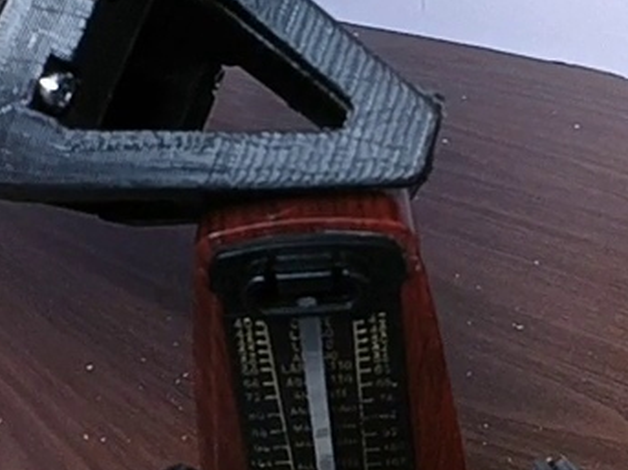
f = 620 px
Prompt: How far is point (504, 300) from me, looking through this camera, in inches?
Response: 13.9 inches.

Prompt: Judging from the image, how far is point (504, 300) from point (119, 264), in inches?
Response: About 9.8 inches apart.

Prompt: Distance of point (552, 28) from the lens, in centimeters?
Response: 61.2 centimeters.

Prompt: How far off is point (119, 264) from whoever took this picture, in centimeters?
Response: Close to 40.7 centimeters.

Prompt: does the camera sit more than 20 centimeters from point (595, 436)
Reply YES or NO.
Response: YES.

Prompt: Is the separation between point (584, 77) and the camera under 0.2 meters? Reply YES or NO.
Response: NO.

